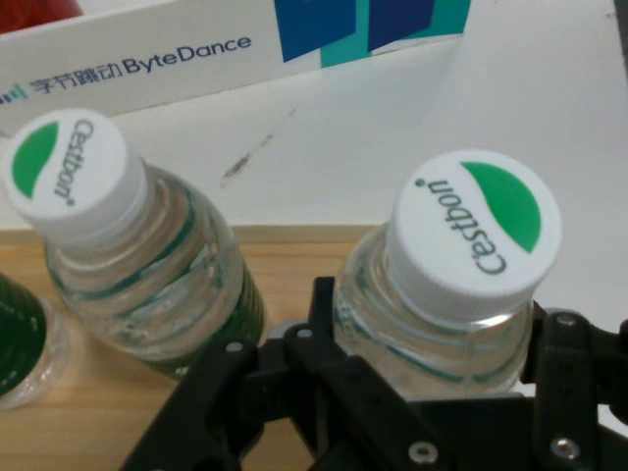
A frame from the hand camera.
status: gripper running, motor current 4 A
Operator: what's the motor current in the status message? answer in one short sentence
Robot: the motor current is 4 A.
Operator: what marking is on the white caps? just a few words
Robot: a green leaf-like shape and "cestbon"
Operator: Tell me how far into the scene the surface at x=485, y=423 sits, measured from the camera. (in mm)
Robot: 111
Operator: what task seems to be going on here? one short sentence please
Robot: the gripper seems to be grabbing a water bottle.
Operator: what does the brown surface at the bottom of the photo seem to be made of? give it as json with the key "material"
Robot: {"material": "wood"}
